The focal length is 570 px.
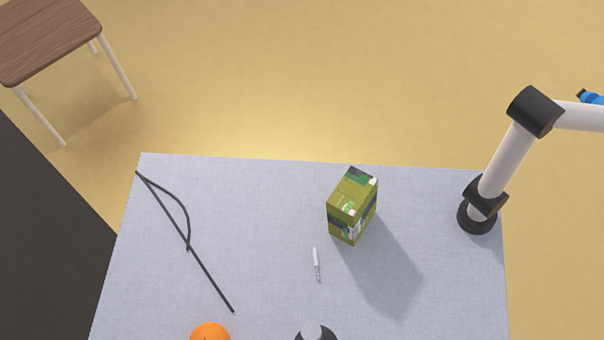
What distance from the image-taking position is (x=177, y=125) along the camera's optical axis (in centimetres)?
253.7

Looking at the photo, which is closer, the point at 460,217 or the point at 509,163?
the point at 509,163

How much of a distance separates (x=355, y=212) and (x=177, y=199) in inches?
17.16

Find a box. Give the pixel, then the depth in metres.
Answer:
(352, 205), 1.072 metres

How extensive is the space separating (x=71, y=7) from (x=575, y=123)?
80.44 inches

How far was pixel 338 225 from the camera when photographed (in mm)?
1143

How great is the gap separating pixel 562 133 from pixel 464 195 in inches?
58.22

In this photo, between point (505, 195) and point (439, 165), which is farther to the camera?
point (439, 165)

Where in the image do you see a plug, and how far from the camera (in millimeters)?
(316, 262), 1172 millimeters

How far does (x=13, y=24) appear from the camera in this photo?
2282 millimetres

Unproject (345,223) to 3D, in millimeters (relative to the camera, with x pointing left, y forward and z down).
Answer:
(-85, 1111, 105)

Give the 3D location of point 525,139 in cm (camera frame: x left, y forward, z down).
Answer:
(-36.8, 93.3, -5.1)

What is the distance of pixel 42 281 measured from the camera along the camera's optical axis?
4.824ft

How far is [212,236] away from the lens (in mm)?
1231

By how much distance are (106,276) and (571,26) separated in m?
2.37

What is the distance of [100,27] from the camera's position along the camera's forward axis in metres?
2.24

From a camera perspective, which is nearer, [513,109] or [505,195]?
[513,109]

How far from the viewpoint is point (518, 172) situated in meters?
2.29

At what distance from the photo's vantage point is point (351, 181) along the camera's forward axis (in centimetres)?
109.8
